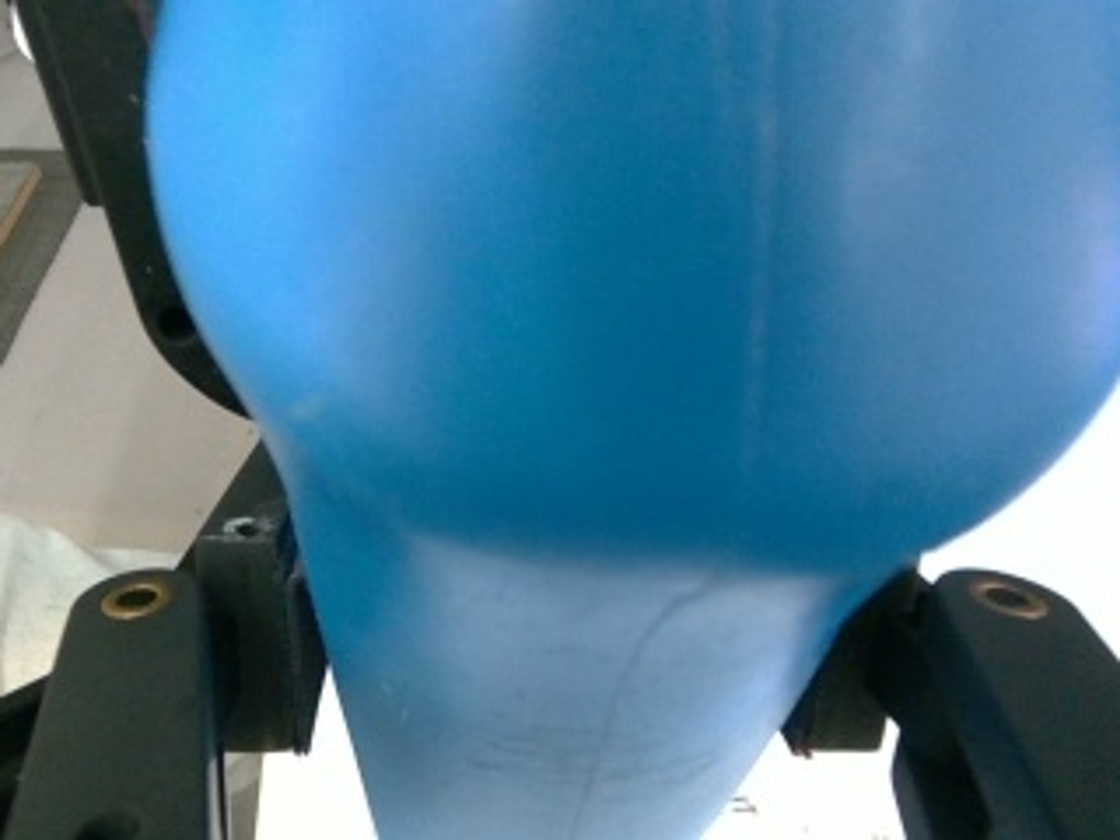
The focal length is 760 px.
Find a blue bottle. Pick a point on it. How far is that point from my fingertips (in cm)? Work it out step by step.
Where the fingertips would meet: pixel (510, 463), depth ≈ 11.2 cm
Blue bottle: pixel (670, 278), depth ≈ 4.0 cm
Forward = object depth - fingertip depth = 4.0 - 11.2 = -7.2 cm
Right of the fingertips ≈ 0.3 cm
Down from the fingertips ≈ -1.4 cm
Distance = sqrt(forward^2 + right^2 + down^2) = sqrt((-7.2)^2 + 0.3^2 + (-1.4)^2) = 7.3 cm
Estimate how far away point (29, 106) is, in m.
1.733
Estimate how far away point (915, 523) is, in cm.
4.5
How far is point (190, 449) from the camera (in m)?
1.151
